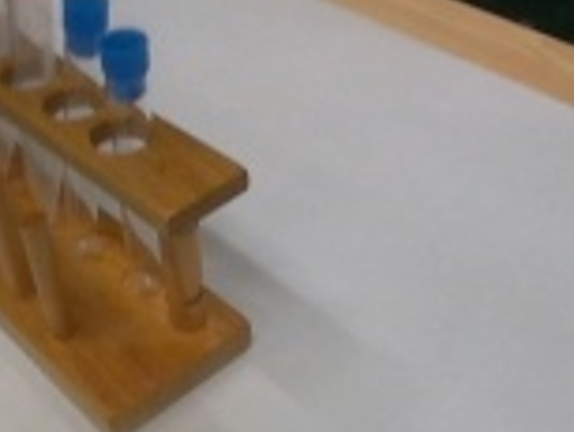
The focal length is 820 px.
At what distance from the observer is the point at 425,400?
0.991 ft

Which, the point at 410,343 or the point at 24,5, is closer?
the point at 24,5

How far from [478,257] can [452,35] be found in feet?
0.804

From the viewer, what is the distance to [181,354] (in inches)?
11.58

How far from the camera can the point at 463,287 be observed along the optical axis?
0.348 metres

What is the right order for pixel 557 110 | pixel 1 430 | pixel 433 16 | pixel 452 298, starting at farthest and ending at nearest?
pixel 433 16 > pixel 557 110 > pixel 452 298 > pixel 1 430

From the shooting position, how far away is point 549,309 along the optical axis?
0.339m

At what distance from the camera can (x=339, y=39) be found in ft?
1.680

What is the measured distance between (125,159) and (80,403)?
0.091 metres

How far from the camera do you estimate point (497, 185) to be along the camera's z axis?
0.401 m

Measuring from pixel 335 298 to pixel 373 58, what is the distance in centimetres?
20.4

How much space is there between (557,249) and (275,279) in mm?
124

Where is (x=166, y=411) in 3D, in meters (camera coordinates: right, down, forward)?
(-0.044, 0.071, 0.294)

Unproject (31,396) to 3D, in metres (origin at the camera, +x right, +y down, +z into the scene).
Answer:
(-0.096, 0.067, 0.296)

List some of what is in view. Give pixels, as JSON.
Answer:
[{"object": "wooden rack", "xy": [46, 208]}]

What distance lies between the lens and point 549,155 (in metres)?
0.421

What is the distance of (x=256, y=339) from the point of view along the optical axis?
1.057ft

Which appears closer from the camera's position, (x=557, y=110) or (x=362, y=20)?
(x=557, y=110)
